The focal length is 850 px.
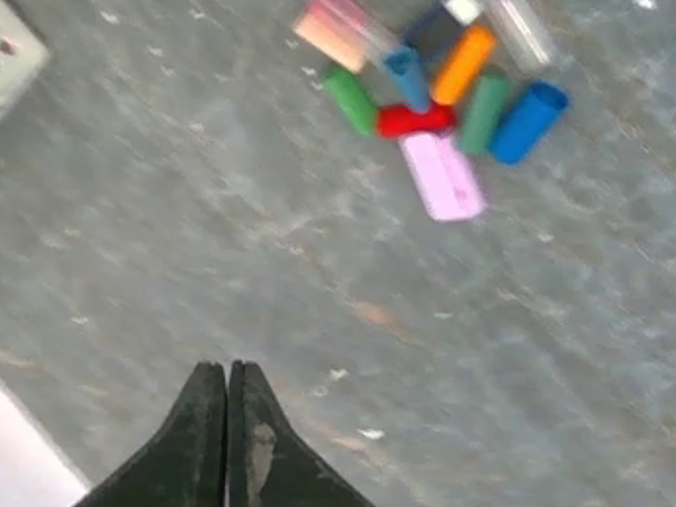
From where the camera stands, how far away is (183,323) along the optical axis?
505mm

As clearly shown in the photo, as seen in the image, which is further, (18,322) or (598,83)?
(18,322)

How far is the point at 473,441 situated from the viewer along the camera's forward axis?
466 mm

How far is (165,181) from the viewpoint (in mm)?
436

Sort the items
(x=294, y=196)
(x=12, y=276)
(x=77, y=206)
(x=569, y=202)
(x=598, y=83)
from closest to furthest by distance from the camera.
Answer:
1. (x=598, y=83)
2. (x=569, y=202)
3. (x=294, y=196)
4. (x=77, y=206)
5. (x=12, y=276)

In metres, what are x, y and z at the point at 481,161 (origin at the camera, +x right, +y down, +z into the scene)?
(0.057, -0.037, 0.357)

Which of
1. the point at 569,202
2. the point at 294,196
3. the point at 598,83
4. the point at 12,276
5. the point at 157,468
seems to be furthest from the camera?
the point at 12,276

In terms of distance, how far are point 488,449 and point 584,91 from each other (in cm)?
21.9

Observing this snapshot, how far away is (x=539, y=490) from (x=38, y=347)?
35.1cm

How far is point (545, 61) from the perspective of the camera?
31.5cm

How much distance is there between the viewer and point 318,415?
508 millimetres

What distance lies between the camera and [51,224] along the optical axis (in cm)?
49.5

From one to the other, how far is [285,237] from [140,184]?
3.39 inches

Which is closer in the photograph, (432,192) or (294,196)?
(432,192)

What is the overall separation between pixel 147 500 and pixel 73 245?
0.44 metres

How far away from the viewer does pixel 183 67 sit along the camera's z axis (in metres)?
0.39

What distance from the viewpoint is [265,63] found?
1.207 ft

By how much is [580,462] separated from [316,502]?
388 millimetres

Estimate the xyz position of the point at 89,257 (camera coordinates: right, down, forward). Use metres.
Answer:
(-0.152, 0.003, 0.501)

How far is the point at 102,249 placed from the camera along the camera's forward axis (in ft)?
1.61

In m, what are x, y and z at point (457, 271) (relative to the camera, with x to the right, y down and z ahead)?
(0.053, 0.008, 0.398)

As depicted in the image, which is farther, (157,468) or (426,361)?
(426,361)

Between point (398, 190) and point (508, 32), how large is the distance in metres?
0.09
